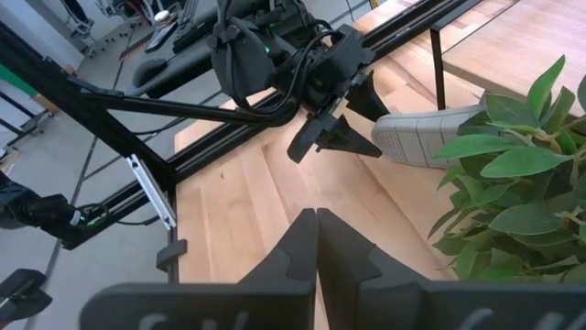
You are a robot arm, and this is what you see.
<question>Does the right side of the frame lie nearer to the resting grey slide at (409, 134) than the left side does?</question>
<answer>yes</answer>
<question>If both were the same real size, which would look smaller in the photo: the plant at (499, 196) or the resting grey slide at (409, 134)?</question>
<answer>the resting grey slide</answer>
<question>If a perception system reported the plant at (499, 196)'s side relative to the gripper in the camera view without error, which side would it report, right or left?</question>
<answer>right</answer>
